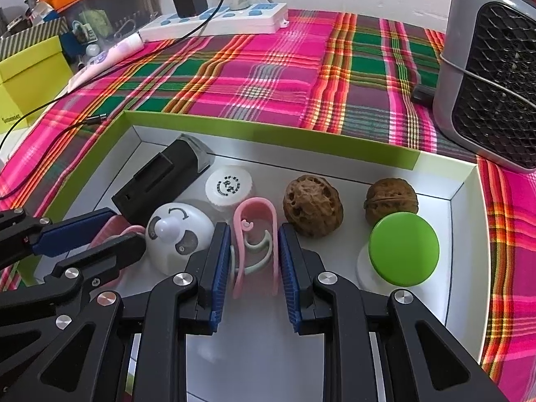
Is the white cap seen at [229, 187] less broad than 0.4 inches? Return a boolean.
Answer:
false
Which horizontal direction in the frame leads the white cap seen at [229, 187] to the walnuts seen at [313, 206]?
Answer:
right
